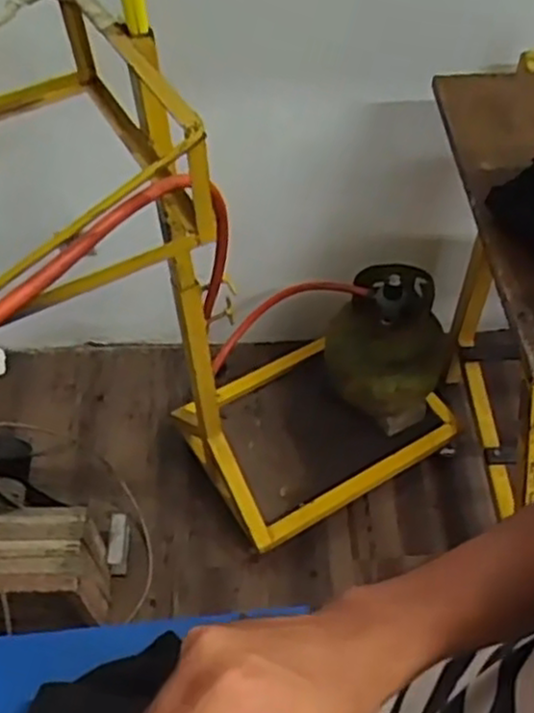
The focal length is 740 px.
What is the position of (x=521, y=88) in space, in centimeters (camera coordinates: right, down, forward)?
(40.2, -42.0, 117.0)

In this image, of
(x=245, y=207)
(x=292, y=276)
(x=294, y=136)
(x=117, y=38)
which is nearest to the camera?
(x=117, y=38)

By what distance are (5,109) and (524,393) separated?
96.0 centimetres

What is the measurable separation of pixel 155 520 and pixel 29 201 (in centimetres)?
72.2

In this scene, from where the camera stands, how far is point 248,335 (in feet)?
6.223

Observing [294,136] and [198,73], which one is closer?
[198,73]

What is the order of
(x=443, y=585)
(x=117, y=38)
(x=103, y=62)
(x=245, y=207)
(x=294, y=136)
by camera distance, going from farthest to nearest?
(x=245, y=207) > (x=294, y=136) > (x=103, y=62) > (x=117, y=38) > (x=443, y=585)

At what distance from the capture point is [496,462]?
1.512 m

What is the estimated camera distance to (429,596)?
35.3 centimetres

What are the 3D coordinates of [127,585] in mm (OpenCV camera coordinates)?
(-290, 476, 1516)

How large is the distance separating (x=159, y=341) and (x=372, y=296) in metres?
0.669

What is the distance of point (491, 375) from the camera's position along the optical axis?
5.526ft

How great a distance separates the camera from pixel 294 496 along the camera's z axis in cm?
162.8

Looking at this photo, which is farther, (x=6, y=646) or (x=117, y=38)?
(x=117, y=38)

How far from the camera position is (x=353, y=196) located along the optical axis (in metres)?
1.646

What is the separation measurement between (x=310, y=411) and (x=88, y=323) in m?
0.598

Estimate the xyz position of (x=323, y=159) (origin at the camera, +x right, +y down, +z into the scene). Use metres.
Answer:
(0.117, -0.399, 1.525)

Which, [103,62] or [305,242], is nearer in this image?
[103,62]

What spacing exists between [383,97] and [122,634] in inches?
42.55

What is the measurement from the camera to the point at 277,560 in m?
1.598

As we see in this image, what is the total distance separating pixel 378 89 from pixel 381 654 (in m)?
1.225

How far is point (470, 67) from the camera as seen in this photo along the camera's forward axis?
1331mm

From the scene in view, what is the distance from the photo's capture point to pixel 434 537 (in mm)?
1621
